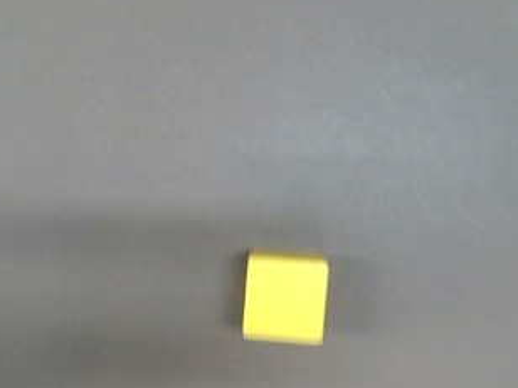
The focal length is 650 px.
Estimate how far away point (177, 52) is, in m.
0.423
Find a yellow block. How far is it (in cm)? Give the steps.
Location: (286, 301)
Opposite edges: (282, 342), (289, 253)
Apparent size = sqrt((289 - 282)^2 + (342 - 253)^2) = 89 px
Actual size: about 5.5 cm
Distance from the camera = focal length * actual size / apparent size = 650 * 5.5 / 89 = 40.2 cm
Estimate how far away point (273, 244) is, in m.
0.439
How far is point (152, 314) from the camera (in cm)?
44.7
